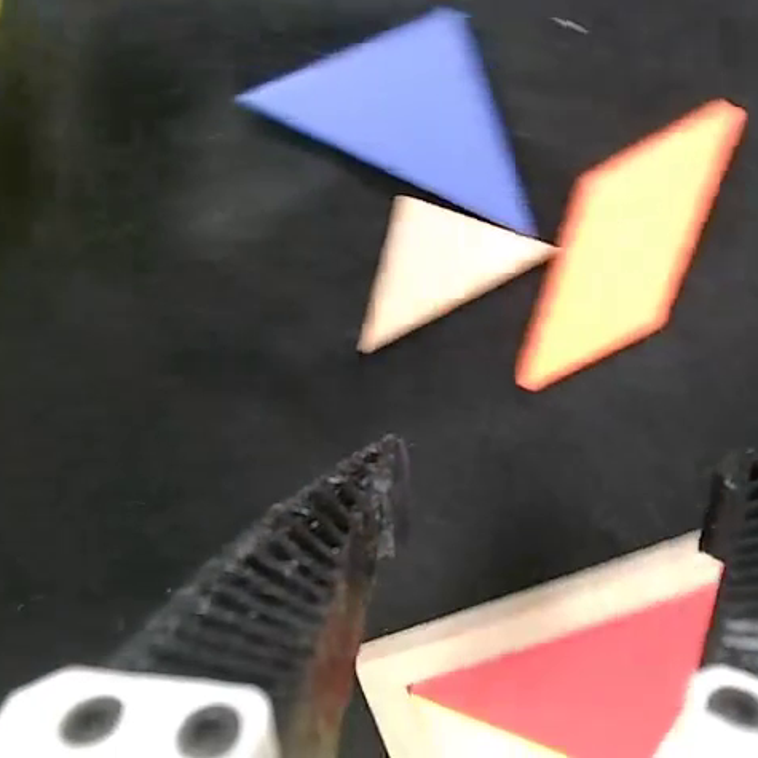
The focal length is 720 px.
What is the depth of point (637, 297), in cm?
17.1
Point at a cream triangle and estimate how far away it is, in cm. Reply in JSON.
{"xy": [433, 262], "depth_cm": 16.3}
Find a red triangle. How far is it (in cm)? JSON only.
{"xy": [594, 679], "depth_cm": 19.5}
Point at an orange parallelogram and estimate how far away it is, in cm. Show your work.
Position in the image: (634, 238)
Endpoints: (564, 220), (687, 270)
Apparent size = sqrt((687 - 564)^2 + (270 - 220)^2) = 133 px
Real size ≈ 3.3 cm
Distance = focal length * real size / apparent size = 720 * 3.3 / 133 = 17.9 cm
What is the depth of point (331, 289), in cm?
16.4
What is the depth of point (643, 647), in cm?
19.5
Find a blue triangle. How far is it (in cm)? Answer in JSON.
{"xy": [409, 110], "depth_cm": 15.1}
